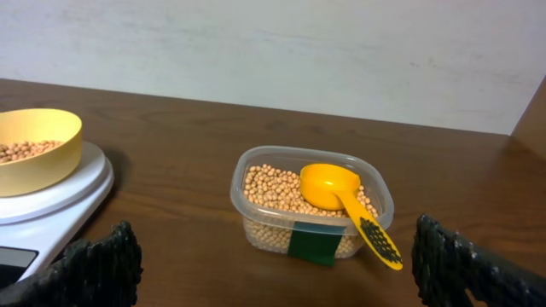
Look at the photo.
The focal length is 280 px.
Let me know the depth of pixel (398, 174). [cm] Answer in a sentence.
The distance from the camera to pixel (398, 174) is 45.1 cm.
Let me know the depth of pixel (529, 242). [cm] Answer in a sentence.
The distance from the camera to pixel (529, 242) is 34.7 cm.
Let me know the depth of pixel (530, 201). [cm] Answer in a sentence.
The distance from the camera to pixel (530, 201) is 42.6 cm.
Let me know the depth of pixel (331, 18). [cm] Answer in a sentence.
The distance from the camera to pixel (331, 18) is 52.7 cm.
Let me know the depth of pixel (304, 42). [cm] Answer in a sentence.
The distance from the camera to pixel (304, 42) is 54.9 cm.
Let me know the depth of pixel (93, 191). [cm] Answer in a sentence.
The distance from the camera to pixel (93, 191) is 30.3 cm.
